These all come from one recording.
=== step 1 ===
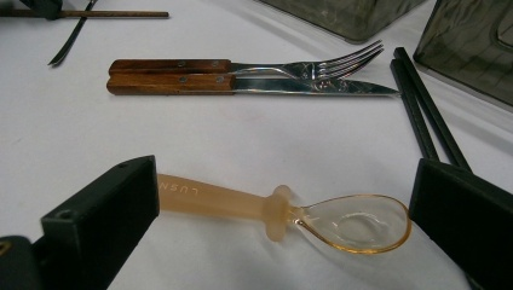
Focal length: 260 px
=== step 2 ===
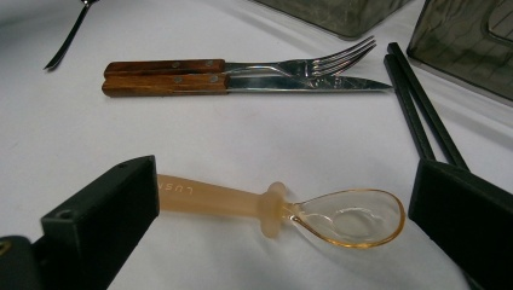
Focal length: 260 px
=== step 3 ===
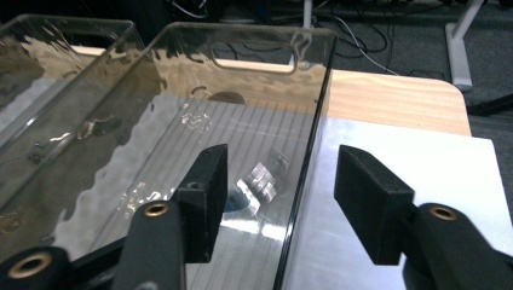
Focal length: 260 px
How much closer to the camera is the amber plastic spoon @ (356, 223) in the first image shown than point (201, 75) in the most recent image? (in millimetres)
157

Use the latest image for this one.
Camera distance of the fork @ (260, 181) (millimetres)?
215

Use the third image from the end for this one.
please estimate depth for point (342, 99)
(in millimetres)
169

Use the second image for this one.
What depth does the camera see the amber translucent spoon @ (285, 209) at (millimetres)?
122

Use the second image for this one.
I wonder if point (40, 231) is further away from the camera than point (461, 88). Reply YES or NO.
NO

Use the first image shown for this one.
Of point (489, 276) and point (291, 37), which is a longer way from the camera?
point (291, 37)

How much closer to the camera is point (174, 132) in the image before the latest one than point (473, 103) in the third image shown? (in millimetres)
914

